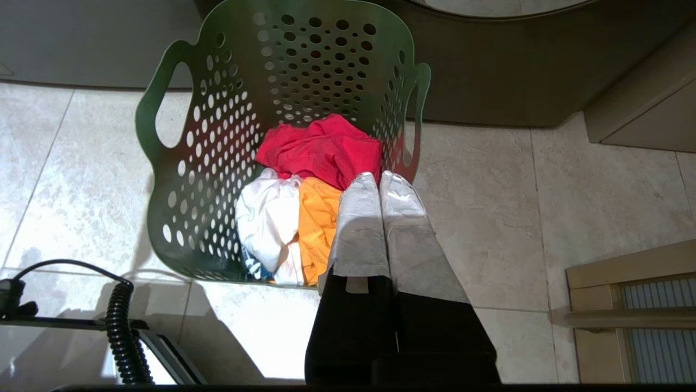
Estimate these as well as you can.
(1) the depth at the basket at (217, 163)? Roughly is fine.
Solution: Maybe 51 cm.
(2) Depth estimate for the clothes at (310, 185), please. Roughly is fine.
Solution: Roughly 55 cm from the viewpoint.
(3) How far is the basket at (217, 163) to the clothes at (310, 185)? Roughly is fine.
Solution: Roughly 14 cm.
(4) Estimate the distance between the camera and the spot at (594, 308). Roughly is fine.
Solution: 60 cm.
(5) How far is the spot at (91, 357) located from the spot at (363, 17)? Roughly is fine.
Solution: About 60 cm, straight-line.
